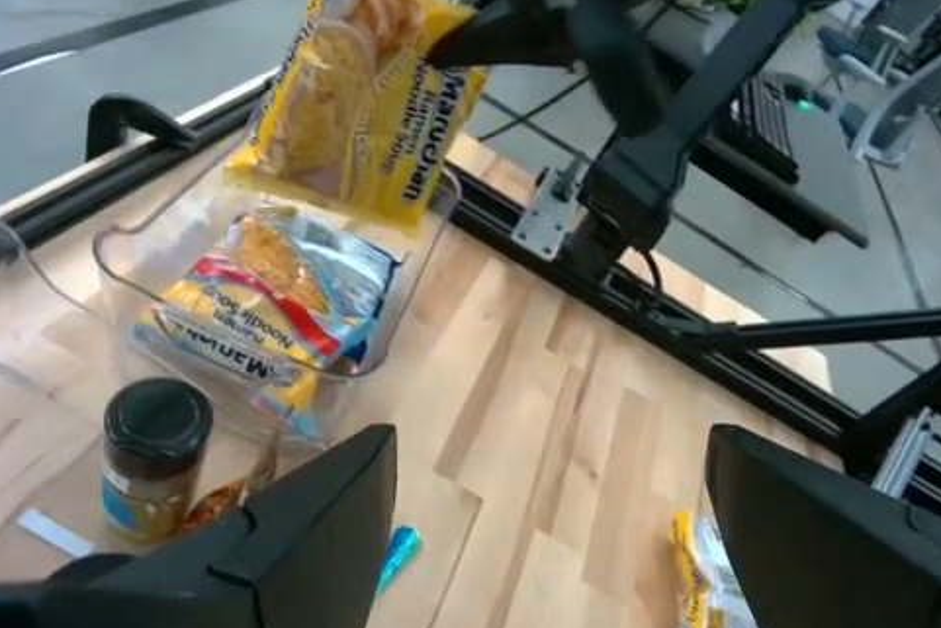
- fingertips to the yellow noodle packet near column 362, row 116: 29.5 cm.
